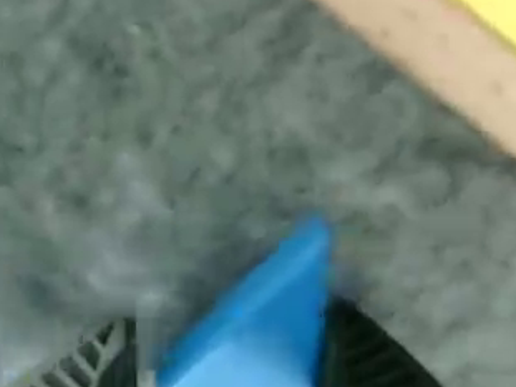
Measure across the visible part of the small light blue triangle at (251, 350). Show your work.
True size ≈ 2.2 cm
Opposite edges: (175, 345), (321, 356)
Size in pixels = sqrt((321 - 175)^2 + (356 - 345)^2) = 146 px
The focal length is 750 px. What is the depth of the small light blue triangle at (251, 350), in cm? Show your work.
Depth = focal length * true size / size in pixels = 750 * 2.2 / 146 = 11.3 cm
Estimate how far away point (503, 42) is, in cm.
9.1
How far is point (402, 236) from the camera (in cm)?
11.2
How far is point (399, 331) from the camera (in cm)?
11.9
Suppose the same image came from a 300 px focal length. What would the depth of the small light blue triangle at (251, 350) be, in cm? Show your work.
Depth = focal length * true size / size in pixels = 300 * 2.2 / 146 = 4.5 cm
